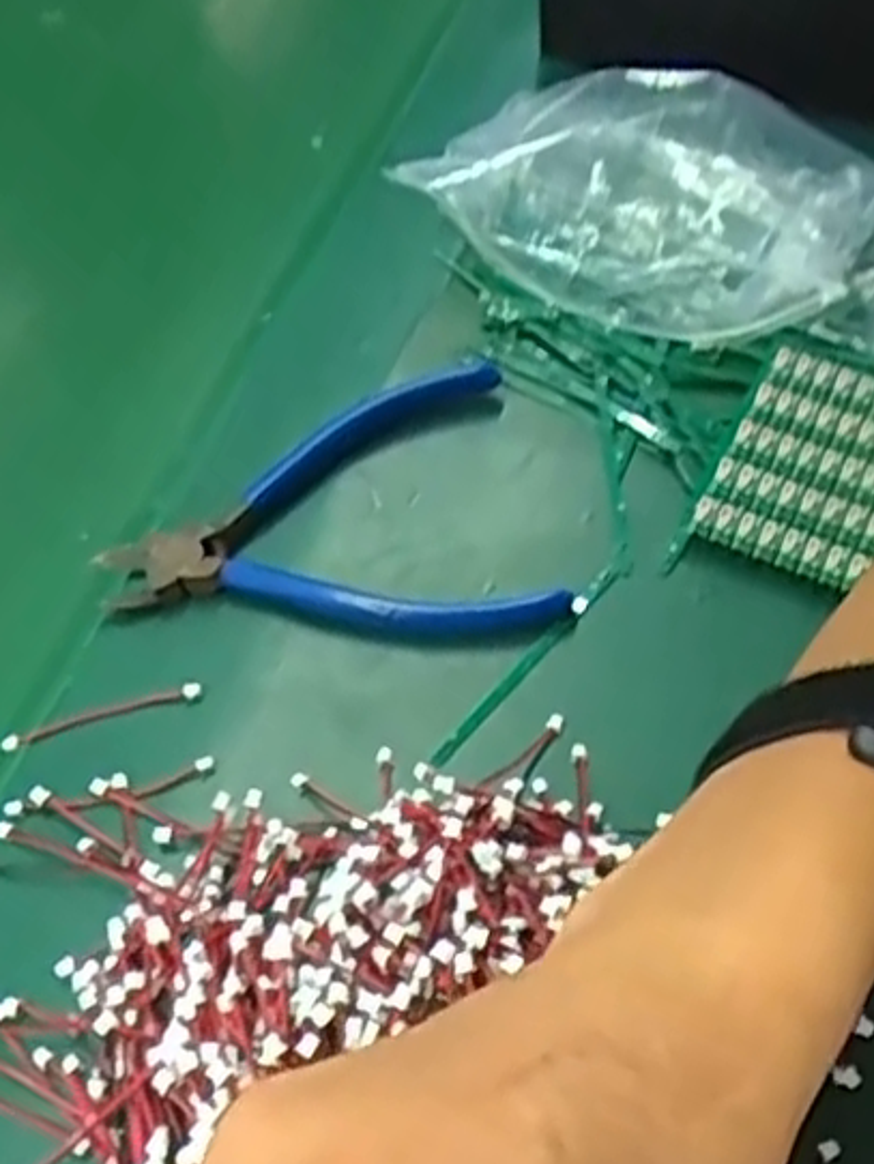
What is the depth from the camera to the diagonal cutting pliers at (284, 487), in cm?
41.2
